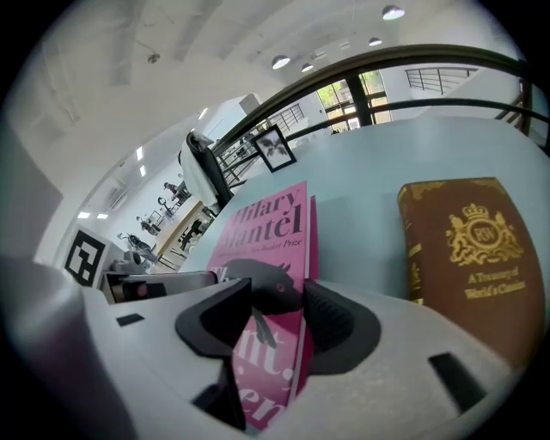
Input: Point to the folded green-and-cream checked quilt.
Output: I don't see the folded green-and-cream checked quilt anywhere in the frame.
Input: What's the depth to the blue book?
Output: I don't see any blue book in this image.
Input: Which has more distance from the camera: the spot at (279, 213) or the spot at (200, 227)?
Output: The spot at (200, 227)
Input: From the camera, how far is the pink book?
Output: Approximately 5.9 inches
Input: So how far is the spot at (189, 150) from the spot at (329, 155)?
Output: Approximately 31.1 inches
